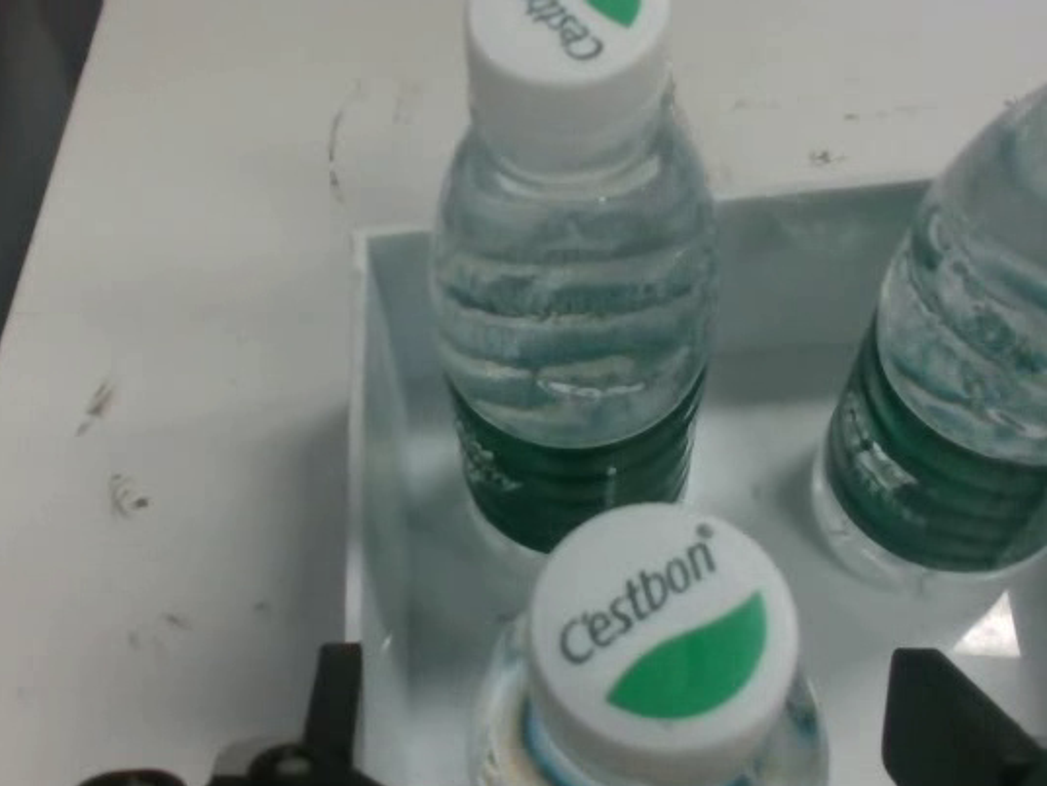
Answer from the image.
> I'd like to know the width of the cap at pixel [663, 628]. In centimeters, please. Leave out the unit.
3.1
